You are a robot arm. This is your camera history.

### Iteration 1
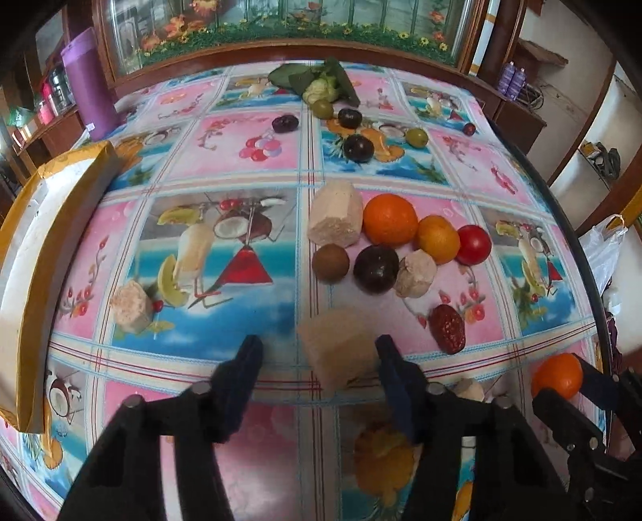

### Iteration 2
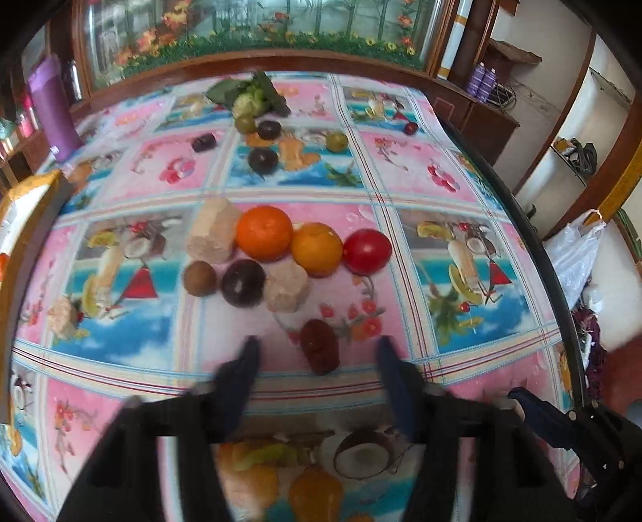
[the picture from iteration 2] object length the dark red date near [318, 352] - 3 centimeters
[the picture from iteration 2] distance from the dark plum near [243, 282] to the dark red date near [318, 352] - 5 centimeters
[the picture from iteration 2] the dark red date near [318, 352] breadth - 2 centimeters
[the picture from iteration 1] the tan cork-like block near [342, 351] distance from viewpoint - 9 centimeters
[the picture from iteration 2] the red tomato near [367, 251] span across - 3 centimeters
